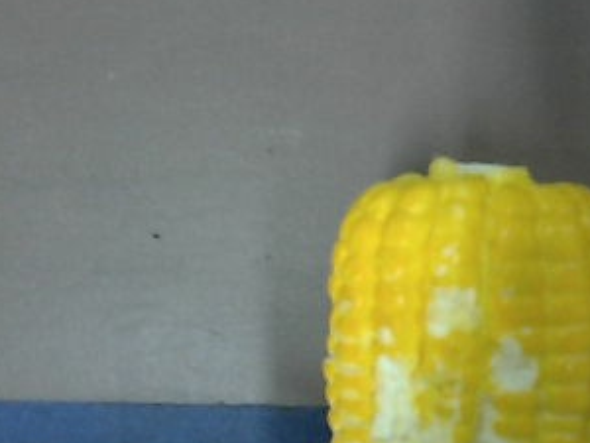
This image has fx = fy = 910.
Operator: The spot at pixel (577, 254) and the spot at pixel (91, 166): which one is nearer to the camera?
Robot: The spot at pixel (577, 254)
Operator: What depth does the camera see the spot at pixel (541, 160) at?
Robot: 18.3 centimeters
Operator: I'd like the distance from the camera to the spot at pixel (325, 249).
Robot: 18.9 centimeters
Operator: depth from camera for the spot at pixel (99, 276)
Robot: 19.4 centimeters
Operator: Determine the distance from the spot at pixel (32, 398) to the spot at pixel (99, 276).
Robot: 2.9 centimeters
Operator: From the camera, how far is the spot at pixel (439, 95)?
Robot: 18.5 centimeters
